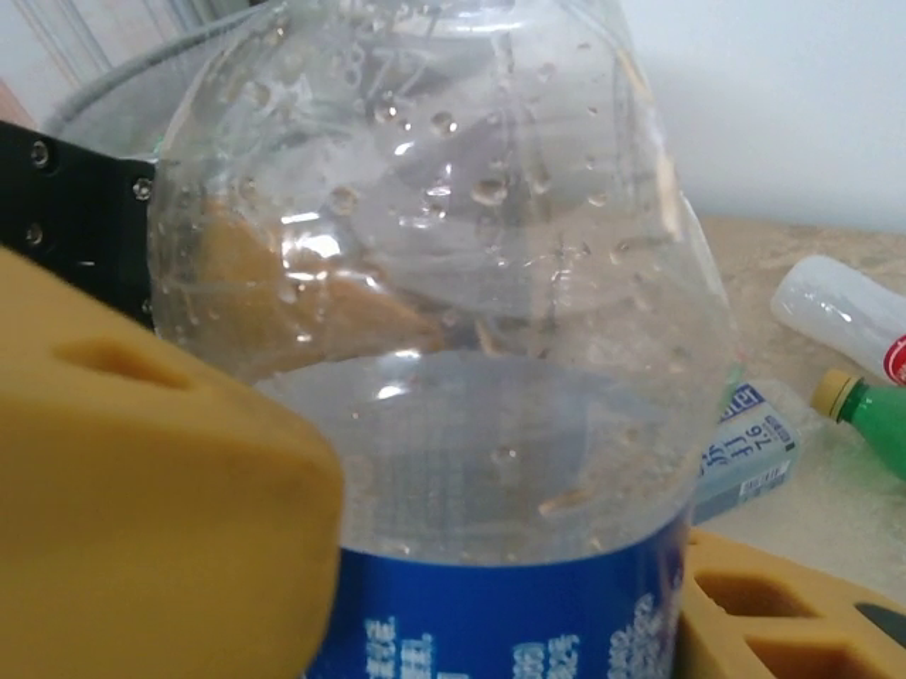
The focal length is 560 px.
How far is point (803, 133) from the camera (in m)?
0.479
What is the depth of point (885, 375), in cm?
36.3
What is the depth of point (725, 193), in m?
0.551
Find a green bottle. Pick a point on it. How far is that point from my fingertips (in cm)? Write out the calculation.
Where the fingertips would meet: pixel (453, 537), depth: about 9.4 cm
Green bottle: pixel (871, 410), depth: about 33.0 cm
Ahead = object depth - fingertip depth = 33.0 - 9.4 = 23.6 cm
Right of the fingertips: about 25.1 cm
Down from the fingertips: about 1.1 cm
Total distance = sqrt(ahead^2 + right^2 + down^2) = sqrt(23.6^2 + 25.1^2 + 1.1^2) = 34.5 cm
